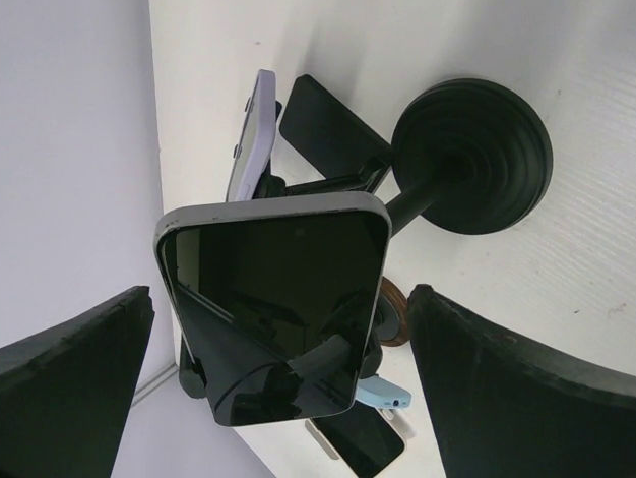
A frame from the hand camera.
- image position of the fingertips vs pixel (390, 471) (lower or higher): higher
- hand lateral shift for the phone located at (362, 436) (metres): right 0.092
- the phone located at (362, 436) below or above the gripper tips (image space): below
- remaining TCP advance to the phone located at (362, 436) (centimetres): 6.8
